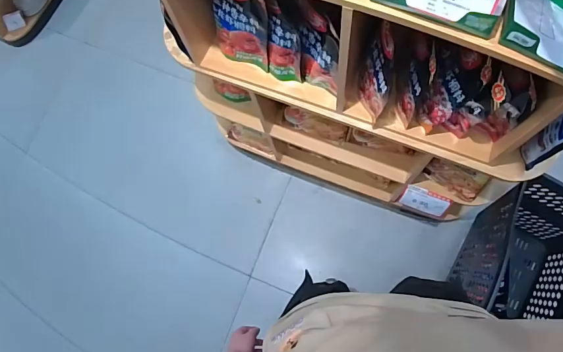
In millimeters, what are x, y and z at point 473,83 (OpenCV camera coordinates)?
(331, -159, 635)

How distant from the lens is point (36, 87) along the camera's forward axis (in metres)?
1.817

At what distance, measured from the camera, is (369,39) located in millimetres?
715

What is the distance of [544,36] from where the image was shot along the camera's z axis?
43.8cm

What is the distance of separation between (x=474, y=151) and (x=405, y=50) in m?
0.272

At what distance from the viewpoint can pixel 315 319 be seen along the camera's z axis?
0.483 metres

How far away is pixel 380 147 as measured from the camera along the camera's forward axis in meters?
1.105

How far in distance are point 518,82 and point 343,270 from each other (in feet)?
3.405

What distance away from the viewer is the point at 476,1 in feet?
1.341

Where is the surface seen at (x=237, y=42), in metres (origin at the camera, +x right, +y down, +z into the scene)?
(-0.099, -0.279, 0.828)

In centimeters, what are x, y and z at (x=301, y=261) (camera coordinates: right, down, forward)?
(6.9, 32.0, 148.8)

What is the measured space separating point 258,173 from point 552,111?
1.128m

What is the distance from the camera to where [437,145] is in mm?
819

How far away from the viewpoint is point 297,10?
694 mm

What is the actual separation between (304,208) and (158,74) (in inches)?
30.08

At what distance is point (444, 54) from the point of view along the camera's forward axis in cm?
68.6
